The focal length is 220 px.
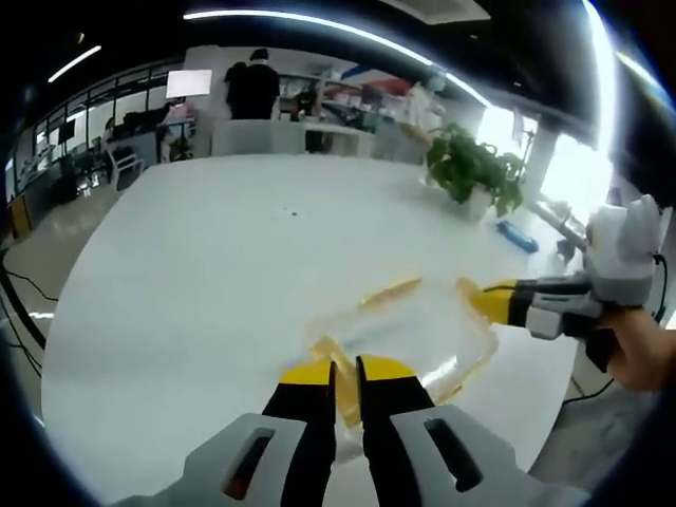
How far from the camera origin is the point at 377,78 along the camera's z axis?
383.1 centimetres

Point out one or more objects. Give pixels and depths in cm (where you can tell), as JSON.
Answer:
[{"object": "clear plastic food container", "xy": [407, 333]}, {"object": "white table", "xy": [211, 264], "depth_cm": 28.6}, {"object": "yellow latch", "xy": [327, 351]}]

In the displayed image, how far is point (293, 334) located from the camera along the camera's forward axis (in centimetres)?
22.9

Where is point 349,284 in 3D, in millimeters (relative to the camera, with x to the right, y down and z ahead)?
(6, 41, 312)

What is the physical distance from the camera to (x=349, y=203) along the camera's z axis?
0.551m

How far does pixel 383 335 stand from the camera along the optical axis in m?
0.249

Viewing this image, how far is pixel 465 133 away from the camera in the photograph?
61.0cm

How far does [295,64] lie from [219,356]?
4.625 metres

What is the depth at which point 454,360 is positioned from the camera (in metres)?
0.225

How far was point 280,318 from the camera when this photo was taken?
0.243 m

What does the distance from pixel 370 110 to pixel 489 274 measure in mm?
3935

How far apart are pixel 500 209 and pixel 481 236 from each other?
0.679ft

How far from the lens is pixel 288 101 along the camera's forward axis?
3.349 metres

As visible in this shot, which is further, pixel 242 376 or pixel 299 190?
pixel 299 190

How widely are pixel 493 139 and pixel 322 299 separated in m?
5.473

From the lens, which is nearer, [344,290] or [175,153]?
[344,290]

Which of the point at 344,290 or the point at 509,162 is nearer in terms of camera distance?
the point at 344,290

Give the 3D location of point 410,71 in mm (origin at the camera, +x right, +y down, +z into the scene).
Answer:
(1417, -3957, 3463)
